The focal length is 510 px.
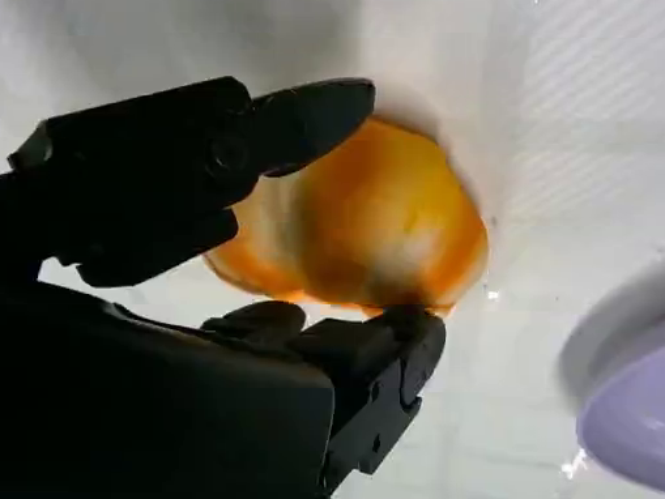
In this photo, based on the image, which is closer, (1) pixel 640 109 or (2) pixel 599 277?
(1) pixel 640 109

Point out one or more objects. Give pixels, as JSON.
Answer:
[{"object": "bread", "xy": [366, 230]}]

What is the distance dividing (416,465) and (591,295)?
0.22m

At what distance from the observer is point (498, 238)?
18.4 centimetres

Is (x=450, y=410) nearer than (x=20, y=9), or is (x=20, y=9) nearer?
(x=20, y=9)

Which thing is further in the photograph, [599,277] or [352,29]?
[599,277]

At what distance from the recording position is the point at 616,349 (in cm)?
21.1

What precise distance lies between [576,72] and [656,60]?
1.9cm

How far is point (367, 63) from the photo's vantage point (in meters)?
0.15

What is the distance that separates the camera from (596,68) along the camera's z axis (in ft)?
0.44

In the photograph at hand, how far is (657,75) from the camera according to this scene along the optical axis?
0.13 m

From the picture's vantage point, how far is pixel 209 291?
242 millimetres

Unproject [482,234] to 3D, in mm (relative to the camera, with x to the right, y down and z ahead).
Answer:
(49, -5, 168)

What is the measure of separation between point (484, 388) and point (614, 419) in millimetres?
65

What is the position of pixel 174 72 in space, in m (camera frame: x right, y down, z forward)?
(-0.050, -0.056, 0.163)

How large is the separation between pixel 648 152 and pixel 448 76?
63mm

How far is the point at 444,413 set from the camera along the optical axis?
293mm

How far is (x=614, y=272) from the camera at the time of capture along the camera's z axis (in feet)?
0.61
